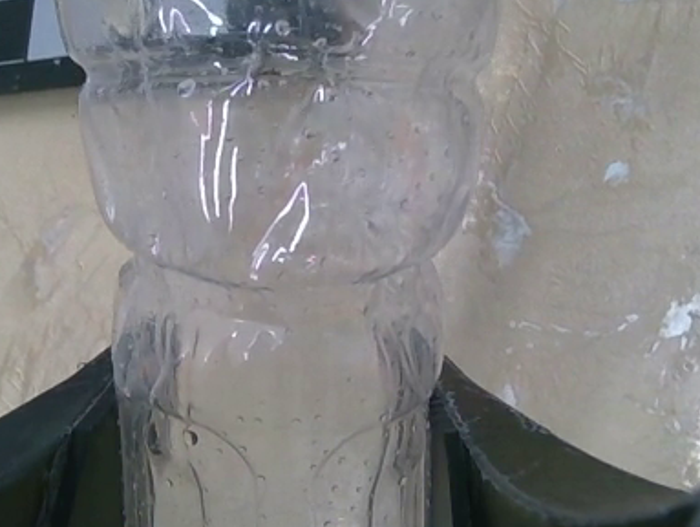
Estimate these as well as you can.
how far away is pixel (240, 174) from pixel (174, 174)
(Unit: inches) My estimate is 0.3 inches.
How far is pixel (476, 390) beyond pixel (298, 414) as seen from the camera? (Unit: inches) Something like 0.8 inches.
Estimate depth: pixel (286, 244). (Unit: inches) About 3.2 inches from the camera.
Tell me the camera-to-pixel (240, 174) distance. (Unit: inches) I'd say 3.1 inches.
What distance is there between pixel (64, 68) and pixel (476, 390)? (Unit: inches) About 11.5 inches, straight-line.
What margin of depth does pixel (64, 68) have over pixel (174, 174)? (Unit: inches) It's 9.8 inches deeper.
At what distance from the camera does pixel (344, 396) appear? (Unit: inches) The depth is 3.4 inches.
